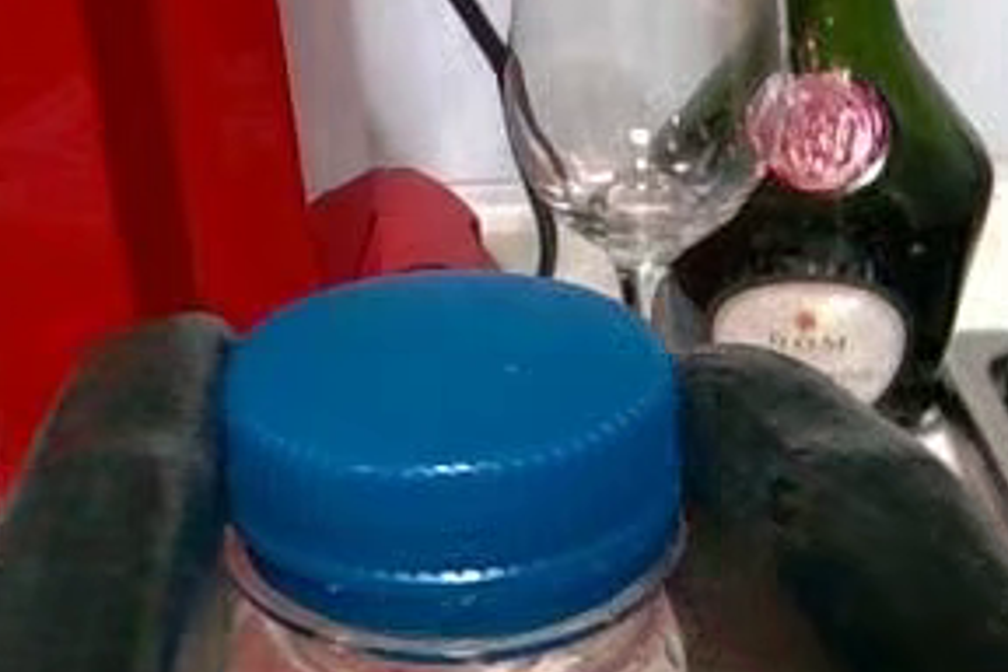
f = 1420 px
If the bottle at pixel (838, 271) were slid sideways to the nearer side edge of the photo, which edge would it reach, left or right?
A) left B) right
B) right
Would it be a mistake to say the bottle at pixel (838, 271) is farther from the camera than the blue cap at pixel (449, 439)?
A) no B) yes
A) no
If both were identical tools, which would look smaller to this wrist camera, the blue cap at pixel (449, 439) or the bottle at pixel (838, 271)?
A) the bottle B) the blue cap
A) the bottle
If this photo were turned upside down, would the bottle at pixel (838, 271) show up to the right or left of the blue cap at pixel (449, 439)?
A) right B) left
B) left
